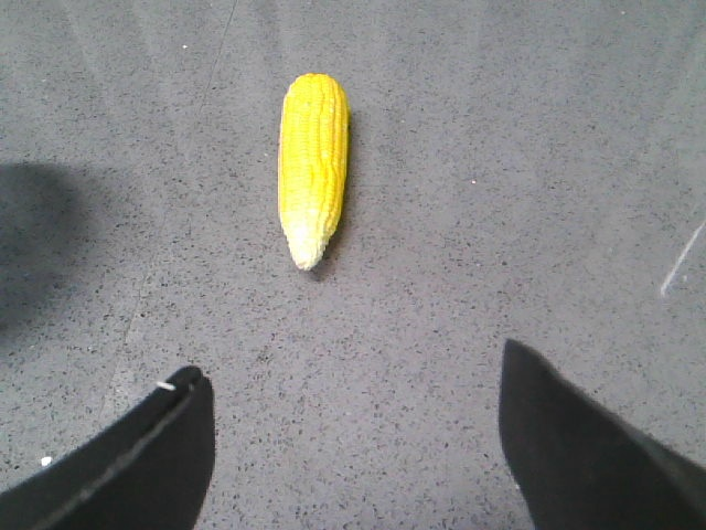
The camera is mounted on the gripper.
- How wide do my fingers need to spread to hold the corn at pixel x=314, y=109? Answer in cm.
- I'd put it at 4.5 centimetres.
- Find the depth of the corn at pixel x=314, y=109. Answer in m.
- It's roughly 0.397 metres from the lens.
